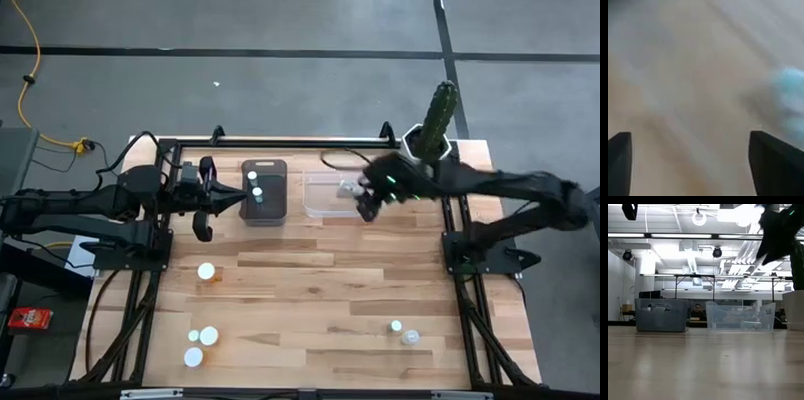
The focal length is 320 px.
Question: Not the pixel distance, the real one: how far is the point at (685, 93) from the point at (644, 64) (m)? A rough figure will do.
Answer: 0.05

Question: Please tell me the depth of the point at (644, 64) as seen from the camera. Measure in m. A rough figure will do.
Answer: 0.32

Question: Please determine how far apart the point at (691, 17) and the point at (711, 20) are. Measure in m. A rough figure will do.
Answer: 0.02

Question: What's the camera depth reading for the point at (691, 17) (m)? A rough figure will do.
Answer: 0.34

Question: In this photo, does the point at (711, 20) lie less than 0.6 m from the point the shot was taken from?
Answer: yes

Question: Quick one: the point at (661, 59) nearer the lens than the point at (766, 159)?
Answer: no

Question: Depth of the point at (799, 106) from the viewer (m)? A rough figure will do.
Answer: 0.30

